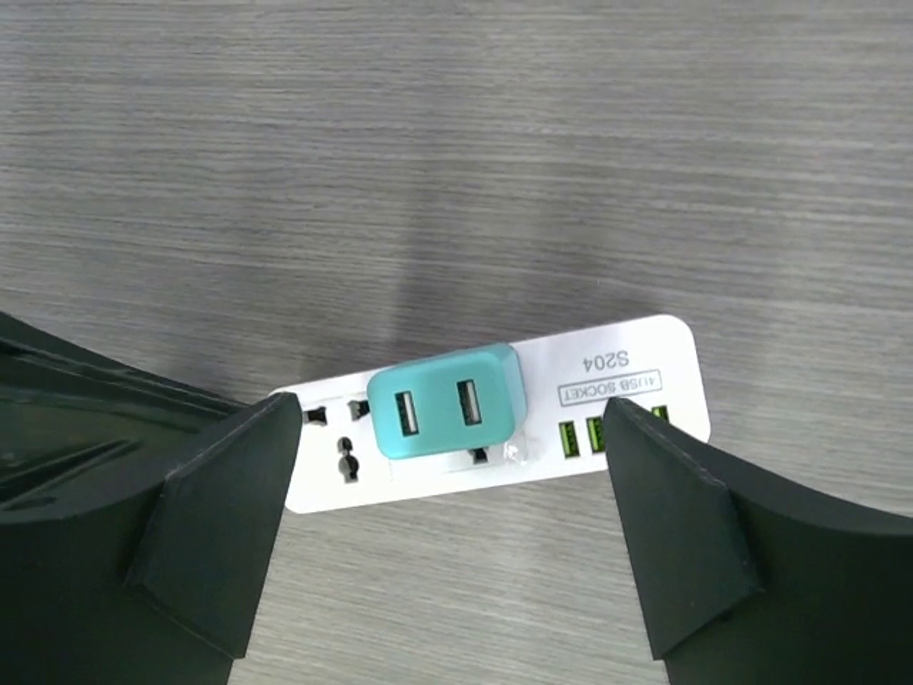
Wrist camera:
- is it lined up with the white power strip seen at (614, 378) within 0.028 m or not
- no
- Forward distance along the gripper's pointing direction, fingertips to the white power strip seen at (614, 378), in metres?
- about 0.029 m
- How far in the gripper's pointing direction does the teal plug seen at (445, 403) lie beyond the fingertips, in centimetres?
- about 0.7 cm
